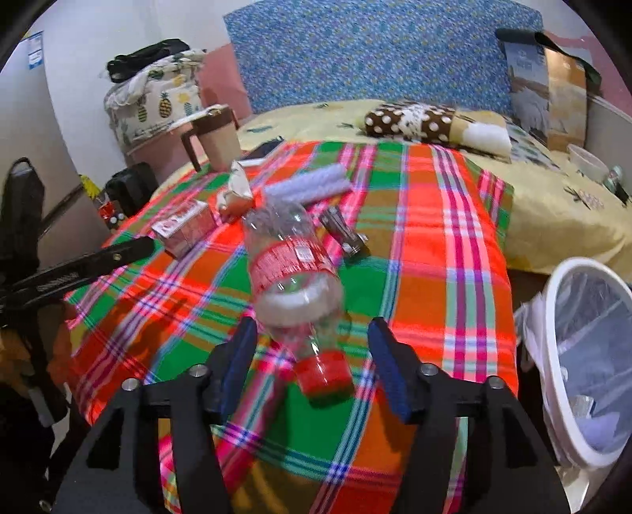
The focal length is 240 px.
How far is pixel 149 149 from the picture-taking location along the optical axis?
37.29 inches

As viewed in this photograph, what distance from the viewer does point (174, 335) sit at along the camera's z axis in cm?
18.6

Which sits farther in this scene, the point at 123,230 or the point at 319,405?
the point at 123,230

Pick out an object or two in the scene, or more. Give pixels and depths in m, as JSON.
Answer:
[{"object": "bottle", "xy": [294, 273], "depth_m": 0.140}]

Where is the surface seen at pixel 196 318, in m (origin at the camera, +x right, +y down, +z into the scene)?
(-0.102, 0.050, 0.199)

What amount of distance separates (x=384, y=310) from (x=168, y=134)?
1.223 m

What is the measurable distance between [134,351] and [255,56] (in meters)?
1.651

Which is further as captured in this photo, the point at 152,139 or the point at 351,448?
the point at 152,139

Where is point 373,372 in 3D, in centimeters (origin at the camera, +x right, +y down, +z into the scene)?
(4.1, 6.9, 14.0)

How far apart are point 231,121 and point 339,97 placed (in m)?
1.062

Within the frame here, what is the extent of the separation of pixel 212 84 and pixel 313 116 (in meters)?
0.888

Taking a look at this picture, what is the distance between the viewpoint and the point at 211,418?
61 millimetres

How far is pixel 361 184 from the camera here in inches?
12.19

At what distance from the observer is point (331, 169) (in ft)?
0.939

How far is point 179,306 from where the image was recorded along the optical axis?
0.213 metres

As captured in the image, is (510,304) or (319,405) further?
(510,304)

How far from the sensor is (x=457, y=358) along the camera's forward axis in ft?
0.434

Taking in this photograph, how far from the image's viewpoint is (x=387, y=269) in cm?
19.9
